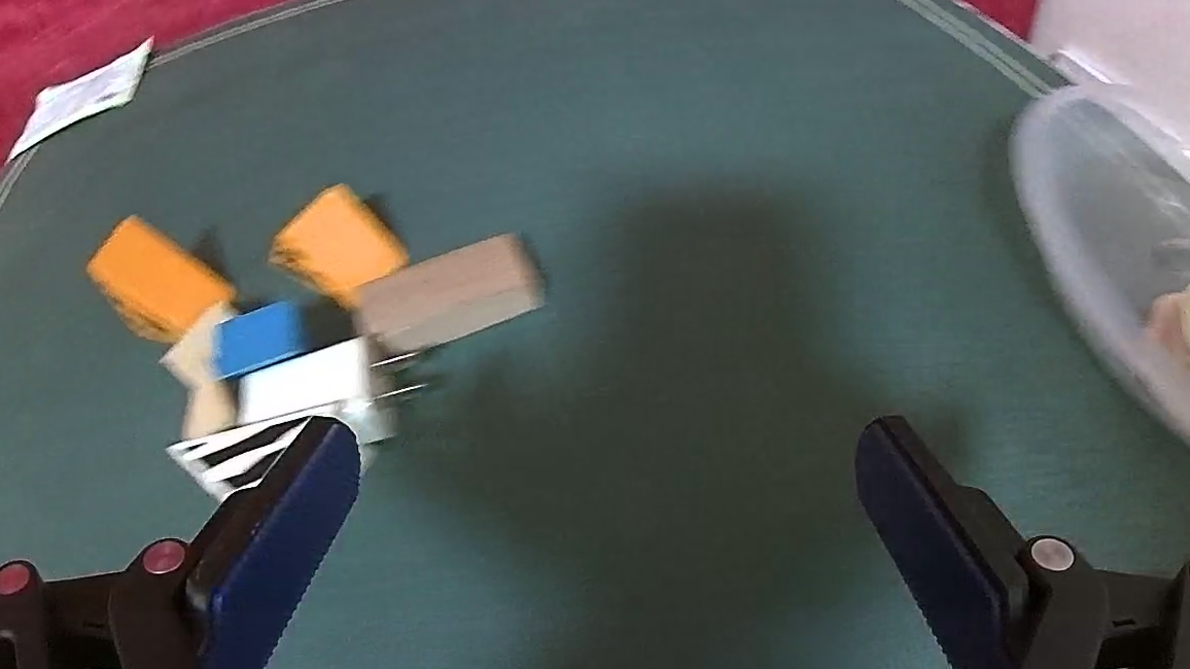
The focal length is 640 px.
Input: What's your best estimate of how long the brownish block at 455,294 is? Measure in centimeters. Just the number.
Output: 6
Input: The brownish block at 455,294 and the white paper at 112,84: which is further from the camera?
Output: white paper
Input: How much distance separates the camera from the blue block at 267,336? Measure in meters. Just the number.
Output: 0.18
